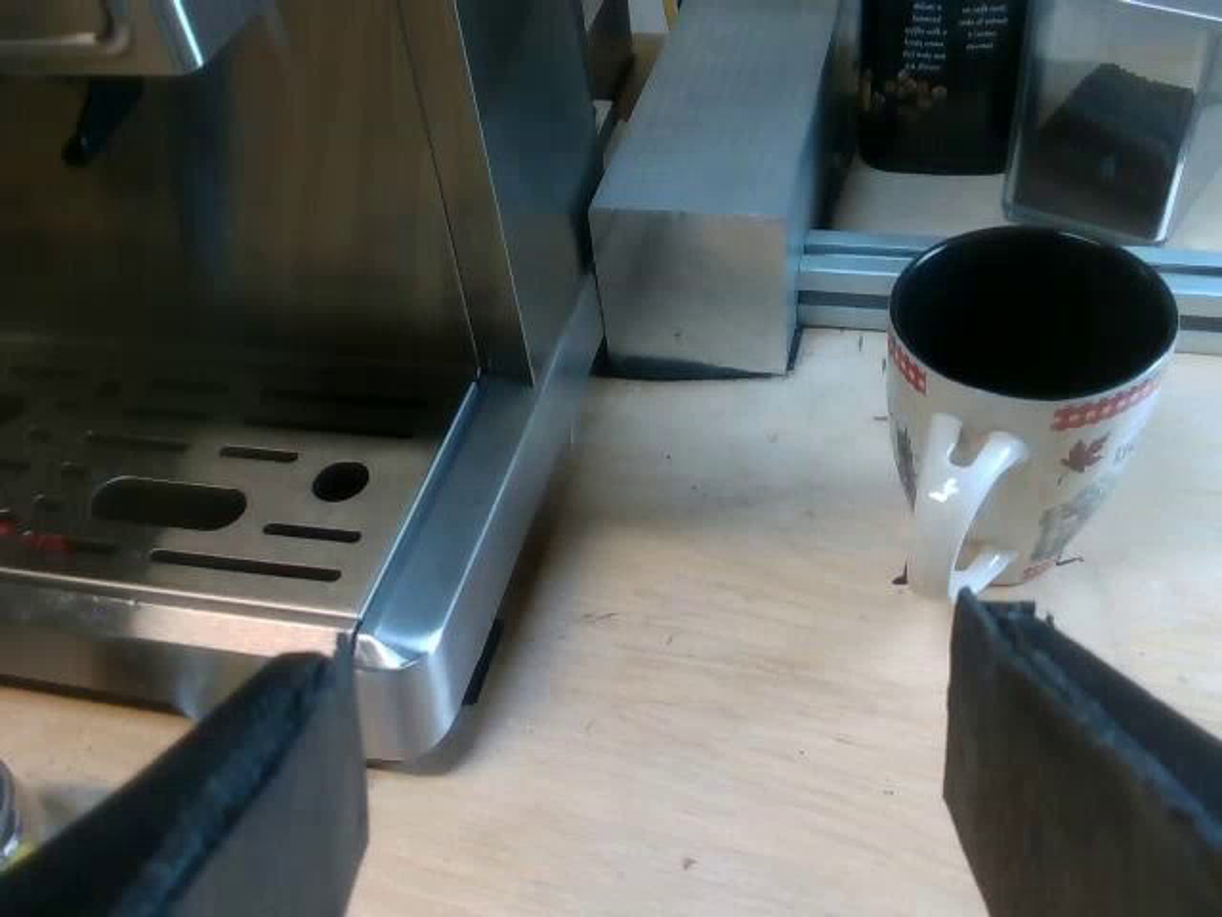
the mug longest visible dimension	114 mm
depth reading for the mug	343 mm
